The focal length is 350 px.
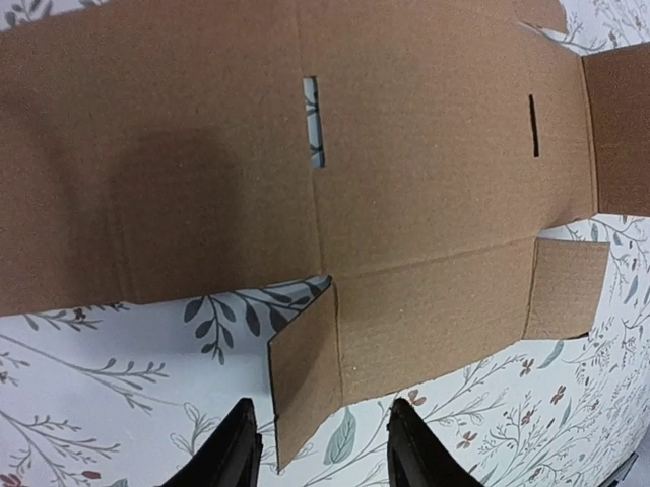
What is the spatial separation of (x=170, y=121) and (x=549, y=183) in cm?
17.2

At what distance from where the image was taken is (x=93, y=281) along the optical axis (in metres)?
0.092

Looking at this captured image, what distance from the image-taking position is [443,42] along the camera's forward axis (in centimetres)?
11.8

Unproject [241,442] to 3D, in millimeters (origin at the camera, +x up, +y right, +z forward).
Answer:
(-51, -20, 74)

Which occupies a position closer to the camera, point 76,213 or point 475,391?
point 76,213

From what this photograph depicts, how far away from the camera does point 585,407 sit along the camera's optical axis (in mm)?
221

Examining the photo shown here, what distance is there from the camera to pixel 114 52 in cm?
8.2

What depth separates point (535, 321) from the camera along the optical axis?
0.517 ft

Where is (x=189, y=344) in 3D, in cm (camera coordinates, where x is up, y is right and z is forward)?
(-3.6, -4.4, 10.6)

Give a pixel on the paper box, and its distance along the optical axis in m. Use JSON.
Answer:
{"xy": [406, 203], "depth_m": 0.123}

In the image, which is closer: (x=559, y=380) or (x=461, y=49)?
(x=461, y=49)

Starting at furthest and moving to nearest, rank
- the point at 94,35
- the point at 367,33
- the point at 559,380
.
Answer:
the point at 559,380
the point at 367,33
the point at 94,35

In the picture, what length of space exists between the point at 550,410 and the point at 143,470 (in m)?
0.258

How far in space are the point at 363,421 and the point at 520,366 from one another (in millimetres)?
101

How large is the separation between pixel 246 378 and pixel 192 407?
2.4cm

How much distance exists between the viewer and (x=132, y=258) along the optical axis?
0.095 metres

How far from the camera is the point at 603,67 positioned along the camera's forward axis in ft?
0.441

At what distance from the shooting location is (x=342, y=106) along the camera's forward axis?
109 mm
